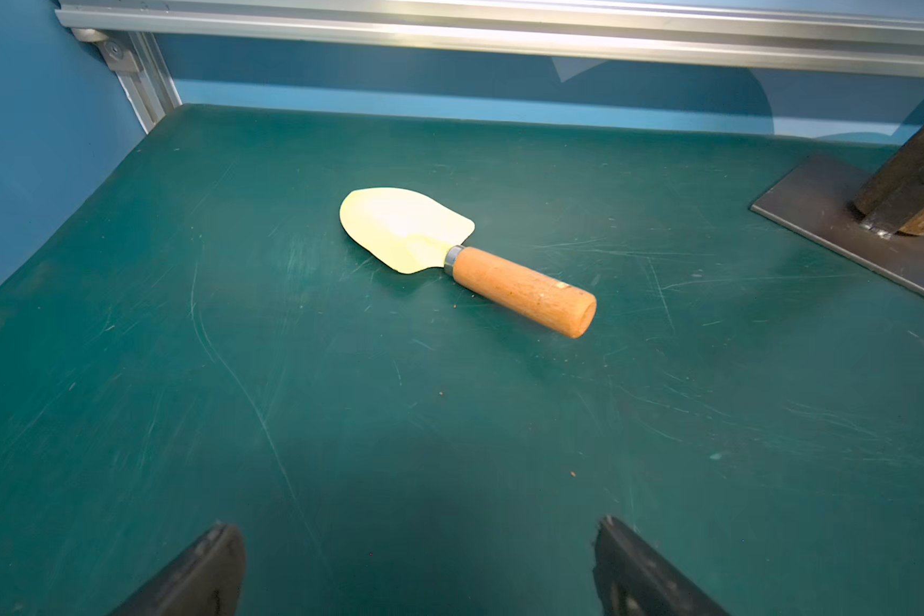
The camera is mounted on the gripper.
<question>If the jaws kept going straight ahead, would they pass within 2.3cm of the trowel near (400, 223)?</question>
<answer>Nope.</answer>
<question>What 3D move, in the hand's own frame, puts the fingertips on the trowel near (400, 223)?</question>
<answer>Left: 1.2cm, up: 3.3cm, forward: 18.2cm.</answer>
